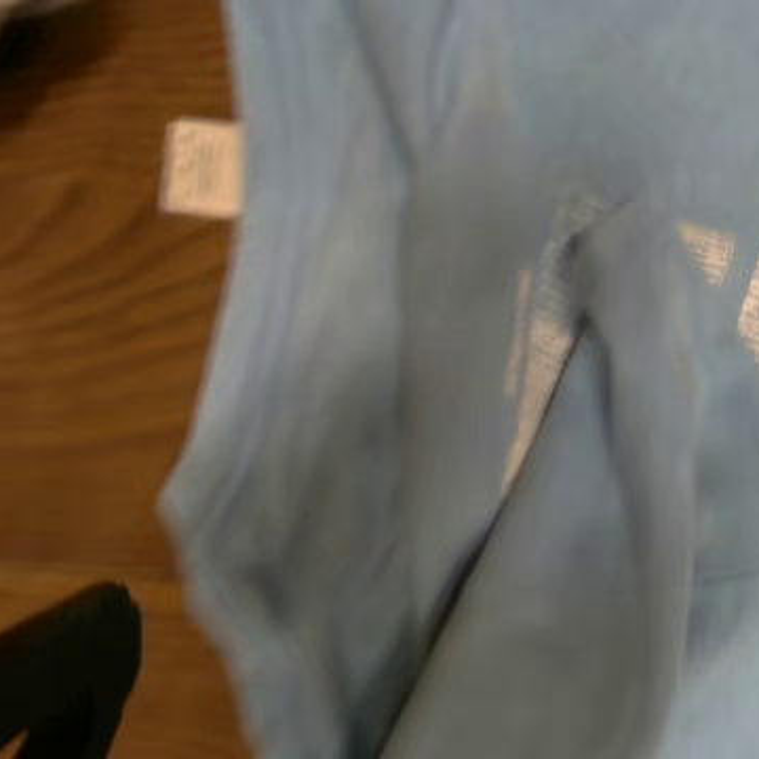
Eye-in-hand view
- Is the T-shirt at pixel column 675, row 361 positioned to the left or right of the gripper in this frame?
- right
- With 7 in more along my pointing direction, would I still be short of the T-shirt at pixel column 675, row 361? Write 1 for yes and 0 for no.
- 0
